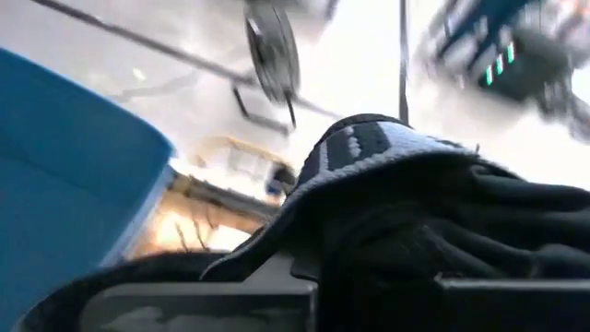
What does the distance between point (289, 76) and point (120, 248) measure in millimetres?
1398

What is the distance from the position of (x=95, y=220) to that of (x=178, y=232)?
0.09m

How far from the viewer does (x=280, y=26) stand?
140.2cm

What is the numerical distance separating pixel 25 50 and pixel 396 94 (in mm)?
2468

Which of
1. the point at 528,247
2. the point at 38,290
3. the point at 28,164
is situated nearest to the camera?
the point at 528,247

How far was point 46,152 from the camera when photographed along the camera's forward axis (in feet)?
1.05

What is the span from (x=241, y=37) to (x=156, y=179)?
2.28m

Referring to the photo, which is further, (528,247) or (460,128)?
(460,128)

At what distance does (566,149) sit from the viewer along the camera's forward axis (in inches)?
117.18

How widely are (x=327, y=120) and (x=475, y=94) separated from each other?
197.6cm

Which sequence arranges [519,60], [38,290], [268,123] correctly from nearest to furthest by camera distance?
[38,290], [268,123], [519,60]

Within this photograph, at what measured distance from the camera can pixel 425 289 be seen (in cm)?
4.0

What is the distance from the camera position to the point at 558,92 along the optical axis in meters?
3.33

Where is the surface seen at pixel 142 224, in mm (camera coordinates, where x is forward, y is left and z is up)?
(215, 114, -42)

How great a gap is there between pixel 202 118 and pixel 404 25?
9.766 feet

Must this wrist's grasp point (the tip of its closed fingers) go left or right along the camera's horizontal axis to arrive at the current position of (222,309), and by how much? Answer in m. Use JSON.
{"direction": "left", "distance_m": 0.020}

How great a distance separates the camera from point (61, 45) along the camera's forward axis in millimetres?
1647

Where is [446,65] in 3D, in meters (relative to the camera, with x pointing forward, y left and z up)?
(3.239, -1.606, 1.098)

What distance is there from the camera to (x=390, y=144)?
0.330ft

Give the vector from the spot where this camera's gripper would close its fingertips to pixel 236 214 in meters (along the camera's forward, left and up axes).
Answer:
(0.265, 0.089, -0.042)

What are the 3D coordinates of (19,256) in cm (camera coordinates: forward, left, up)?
(28.6, 27.0, -8.7)

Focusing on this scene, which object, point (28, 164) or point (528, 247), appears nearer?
point (528, 247)

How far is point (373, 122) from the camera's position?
124 mm

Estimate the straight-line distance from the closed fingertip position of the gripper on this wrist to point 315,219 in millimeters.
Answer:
19

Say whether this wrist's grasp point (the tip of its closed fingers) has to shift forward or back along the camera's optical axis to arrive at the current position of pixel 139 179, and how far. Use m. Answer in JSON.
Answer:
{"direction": "forward", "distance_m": 0.195}

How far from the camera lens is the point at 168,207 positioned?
0.36 meters

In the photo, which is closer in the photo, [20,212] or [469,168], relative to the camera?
[469,168]
